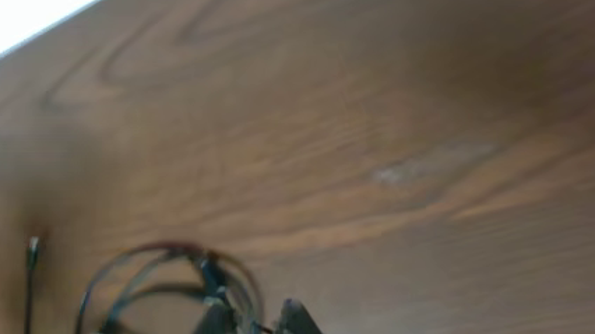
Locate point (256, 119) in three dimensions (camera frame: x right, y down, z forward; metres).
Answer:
(-0.038, -0.042, 0.407)

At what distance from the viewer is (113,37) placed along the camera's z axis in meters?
0.49

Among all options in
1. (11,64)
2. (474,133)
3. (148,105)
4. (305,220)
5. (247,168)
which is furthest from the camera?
(11,64)

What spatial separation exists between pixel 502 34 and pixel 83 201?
1.339 ft

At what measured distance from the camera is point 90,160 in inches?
18.21

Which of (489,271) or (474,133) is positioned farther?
(474,133)

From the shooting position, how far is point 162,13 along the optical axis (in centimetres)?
47.8

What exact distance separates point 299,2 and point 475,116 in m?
0.19

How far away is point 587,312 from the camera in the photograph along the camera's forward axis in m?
0.29

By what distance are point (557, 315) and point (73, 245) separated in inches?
16.46

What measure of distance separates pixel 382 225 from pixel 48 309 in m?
0.34

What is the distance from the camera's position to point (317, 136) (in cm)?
38.3

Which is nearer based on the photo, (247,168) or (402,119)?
(402,119)

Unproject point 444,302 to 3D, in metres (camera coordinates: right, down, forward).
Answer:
(0.100, 0.093, 0.321)

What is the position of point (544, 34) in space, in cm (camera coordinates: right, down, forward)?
(17.3, -9.3, 34.6)

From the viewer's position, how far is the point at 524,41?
34.9 centimetres

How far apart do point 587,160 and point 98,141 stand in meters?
0.43

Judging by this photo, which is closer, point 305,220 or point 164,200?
point 305,220

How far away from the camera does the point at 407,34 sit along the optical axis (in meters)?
0.38

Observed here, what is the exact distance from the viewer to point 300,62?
40.6 centimetres

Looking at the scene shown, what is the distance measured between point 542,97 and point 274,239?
0.719 ft

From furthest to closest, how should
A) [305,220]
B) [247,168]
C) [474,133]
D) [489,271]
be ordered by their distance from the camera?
[247,168], [305,220], [474,133], [489,271]

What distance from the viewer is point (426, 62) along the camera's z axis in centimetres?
36.9
